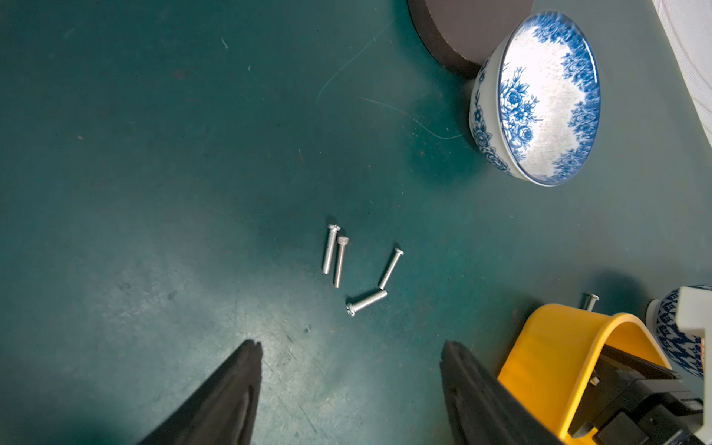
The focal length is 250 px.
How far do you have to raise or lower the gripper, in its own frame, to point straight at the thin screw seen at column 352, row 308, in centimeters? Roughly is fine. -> It's 5 cm down.
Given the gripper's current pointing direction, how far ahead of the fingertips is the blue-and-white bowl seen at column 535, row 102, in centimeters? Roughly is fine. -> 18 cm.
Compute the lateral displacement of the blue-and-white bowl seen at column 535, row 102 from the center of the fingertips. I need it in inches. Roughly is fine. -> 7 in to the right.
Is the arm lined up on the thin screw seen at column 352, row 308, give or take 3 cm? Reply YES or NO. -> NO.
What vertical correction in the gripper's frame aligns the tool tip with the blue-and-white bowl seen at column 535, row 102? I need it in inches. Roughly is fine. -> You'd move 3 in up.
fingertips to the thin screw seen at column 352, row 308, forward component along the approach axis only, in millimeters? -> The thin screw seen at column 352, row 308: 71 mm.
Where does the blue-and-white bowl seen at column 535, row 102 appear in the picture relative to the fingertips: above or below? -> In the picture, the blue-and-white bowl seen at column 535, row 102 is above the fingertips.
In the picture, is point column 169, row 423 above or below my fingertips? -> Point column 169, row 423 appears below the fingertips in the picture.
